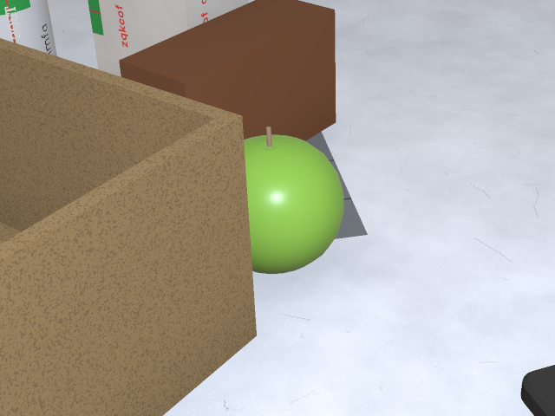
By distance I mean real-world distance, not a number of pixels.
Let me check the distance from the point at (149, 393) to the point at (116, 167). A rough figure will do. 11 centimeters
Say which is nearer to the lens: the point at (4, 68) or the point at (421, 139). the point at (4, 68)
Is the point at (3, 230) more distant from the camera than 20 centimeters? yes
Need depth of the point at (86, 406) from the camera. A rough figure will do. 38 centimeters
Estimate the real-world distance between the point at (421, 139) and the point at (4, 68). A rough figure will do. 28 centimeters
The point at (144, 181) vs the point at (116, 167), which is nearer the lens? the point at (144, 181)
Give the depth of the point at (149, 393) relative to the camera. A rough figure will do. 41 centimeters
